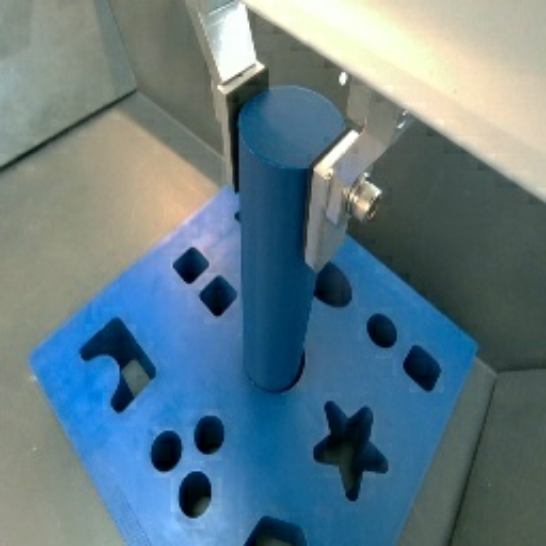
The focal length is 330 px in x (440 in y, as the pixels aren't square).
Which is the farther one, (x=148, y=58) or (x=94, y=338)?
(x=148, y=58)

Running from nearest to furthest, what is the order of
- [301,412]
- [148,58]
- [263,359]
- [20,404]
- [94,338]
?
[263,359] → [301,412] → [94,338] → [20,404] → [148,58]

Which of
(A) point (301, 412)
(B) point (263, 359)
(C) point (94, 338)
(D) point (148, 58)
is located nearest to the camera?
(B) point (263, 359)

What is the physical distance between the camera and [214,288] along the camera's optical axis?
0.267 meters

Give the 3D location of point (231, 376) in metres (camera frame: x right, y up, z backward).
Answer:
(-0.024, -0.052, -0.225)

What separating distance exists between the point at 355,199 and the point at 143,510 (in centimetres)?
17.0

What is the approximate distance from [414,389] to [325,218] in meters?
0.152

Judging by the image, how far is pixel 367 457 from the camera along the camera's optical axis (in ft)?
0.711

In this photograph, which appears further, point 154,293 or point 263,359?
point 154,293

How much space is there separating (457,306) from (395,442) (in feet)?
0.447

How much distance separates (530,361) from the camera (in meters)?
0.270

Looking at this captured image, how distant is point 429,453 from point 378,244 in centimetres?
16.0

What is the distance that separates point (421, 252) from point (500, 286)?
64 mm

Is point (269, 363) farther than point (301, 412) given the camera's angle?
No

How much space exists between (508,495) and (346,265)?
0.160m

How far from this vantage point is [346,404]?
0.219m

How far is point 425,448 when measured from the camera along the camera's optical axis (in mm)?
208

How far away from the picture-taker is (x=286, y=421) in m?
0.212

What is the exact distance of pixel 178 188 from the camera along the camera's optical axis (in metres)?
0.384

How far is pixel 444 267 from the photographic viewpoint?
292 millimetres

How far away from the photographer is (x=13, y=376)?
10.60 inches

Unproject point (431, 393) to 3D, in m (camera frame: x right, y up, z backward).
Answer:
(0.113, -0.062, -0.226)

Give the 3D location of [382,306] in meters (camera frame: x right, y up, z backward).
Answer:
(0.090, -0.019, -0.258)
